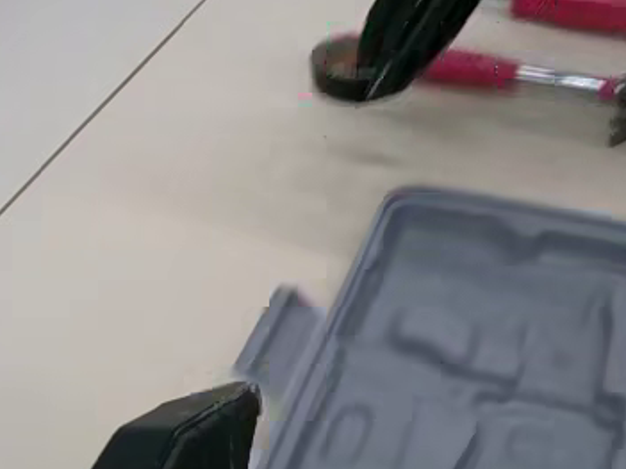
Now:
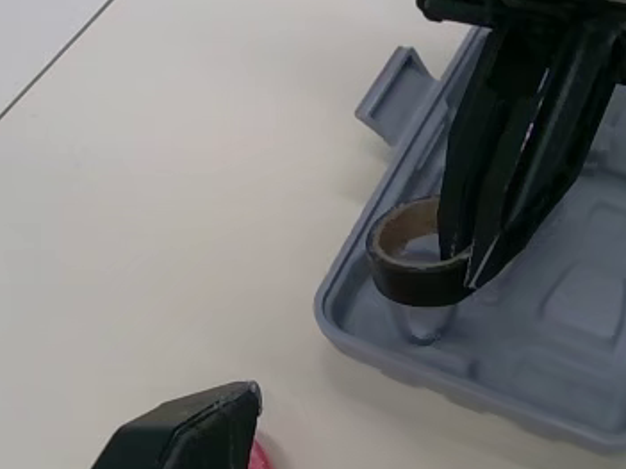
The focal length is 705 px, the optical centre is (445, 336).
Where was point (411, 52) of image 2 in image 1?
[294, 287]
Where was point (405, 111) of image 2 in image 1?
[290, 359]
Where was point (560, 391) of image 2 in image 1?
out of view
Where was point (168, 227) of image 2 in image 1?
out of view
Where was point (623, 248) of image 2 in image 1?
out of view
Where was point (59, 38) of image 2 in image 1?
out of view
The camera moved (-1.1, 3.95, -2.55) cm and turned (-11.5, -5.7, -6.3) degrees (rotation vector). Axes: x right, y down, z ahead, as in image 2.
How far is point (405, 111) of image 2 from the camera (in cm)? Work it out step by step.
In image 1: (290, 359)
Lens distortion: small
Without the rotation = (290, 359) rotated by (11.5, 5.7, 6.3) degrees = (367, 204)
Disparity in y = 204 - 111 = 93 px
Pixels from centre = 204 - 336 = -132 px
Depth = (focal length * move down - pixels from centre * move ahead) / disparity = (705 * 3.95 - (-132) * (-2.55)) / 93 = (2784.75 - 336.6) / 93 = 2448.15 / 93 = 26.3 cm
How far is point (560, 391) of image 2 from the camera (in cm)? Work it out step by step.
In image 1: out of view, so can't triangulate
Estimated depth ~ 23.4 cm
